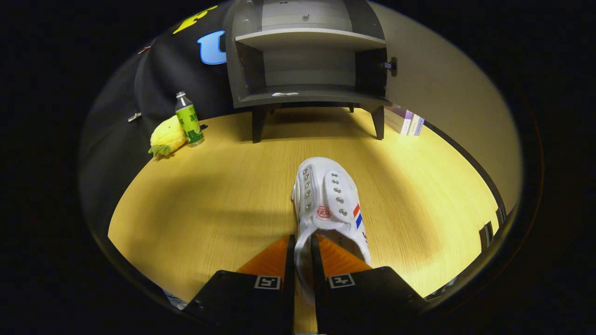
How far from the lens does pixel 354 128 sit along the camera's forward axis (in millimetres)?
404

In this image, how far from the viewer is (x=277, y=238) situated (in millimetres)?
182

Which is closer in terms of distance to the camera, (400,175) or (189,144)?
(400,175)

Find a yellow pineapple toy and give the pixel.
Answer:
(166, 137)

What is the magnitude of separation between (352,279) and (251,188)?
222mm

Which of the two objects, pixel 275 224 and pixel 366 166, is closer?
pixel 275 224

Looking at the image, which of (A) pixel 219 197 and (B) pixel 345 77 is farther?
(B) pixel 345 77

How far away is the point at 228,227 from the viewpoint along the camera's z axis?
192 millimetres

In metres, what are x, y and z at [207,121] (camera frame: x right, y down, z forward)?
(-0.419, -0.264, 0.547)

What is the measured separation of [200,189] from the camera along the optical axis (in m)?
0.244

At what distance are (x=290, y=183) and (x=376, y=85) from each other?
0.370 meters

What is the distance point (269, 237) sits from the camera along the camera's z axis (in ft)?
0.599

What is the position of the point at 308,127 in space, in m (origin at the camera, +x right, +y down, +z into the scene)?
(0.019, -0.149, 0.409)

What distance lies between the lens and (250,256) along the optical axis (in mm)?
160

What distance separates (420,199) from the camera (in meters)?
0.210

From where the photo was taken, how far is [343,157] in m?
0.303

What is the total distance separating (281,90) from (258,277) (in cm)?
42.4

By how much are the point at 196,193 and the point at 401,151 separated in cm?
46.6
